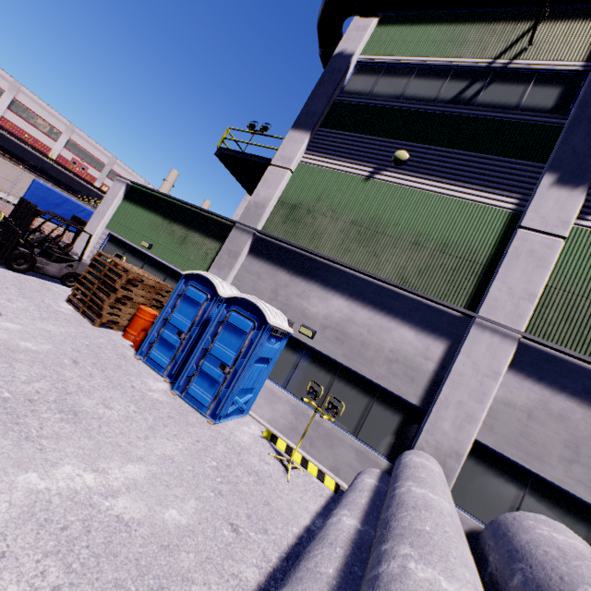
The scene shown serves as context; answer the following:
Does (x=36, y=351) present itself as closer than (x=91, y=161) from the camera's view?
Yes

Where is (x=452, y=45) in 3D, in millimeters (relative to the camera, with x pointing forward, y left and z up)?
(9695, -5135, 8196)

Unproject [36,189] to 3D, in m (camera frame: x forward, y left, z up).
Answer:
(18.22, 15.97, 6.52)

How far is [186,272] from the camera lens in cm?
831

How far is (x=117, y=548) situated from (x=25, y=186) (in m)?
35.9

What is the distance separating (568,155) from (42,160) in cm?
6814

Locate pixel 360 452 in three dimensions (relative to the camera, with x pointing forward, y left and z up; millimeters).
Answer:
(7293, -1607, -3863)

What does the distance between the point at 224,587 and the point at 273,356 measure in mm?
5061

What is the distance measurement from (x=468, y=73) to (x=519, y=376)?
924cm

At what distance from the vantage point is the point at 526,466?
611cm

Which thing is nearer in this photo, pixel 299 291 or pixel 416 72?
pixel 299 291

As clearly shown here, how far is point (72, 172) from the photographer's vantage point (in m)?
51.2

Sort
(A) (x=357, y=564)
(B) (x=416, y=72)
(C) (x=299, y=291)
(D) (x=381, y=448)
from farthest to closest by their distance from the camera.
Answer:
(B) (x=416, y=72), (C) (x=299, y=291), (D) (x=381, y=448), (A) (x=357, y=564)

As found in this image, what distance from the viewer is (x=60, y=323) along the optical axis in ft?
25.3

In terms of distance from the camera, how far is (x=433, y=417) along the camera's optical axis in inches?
266

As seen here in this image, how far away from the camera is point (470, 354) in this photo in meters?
6.86

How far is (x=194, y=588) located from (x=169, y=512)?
0.98 metres

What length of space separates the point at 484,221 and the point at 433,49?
263 inches

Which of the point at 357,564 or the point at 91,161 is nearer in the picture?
the point at 357,564

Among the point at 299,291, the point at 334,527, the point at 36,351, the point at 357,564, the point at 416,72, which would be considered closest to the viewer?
the point at 357,564

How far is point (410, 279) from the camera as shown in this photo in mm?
8039

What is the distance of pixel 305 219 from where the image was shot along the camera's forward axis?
984cm

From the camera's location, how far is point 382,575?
2.24m
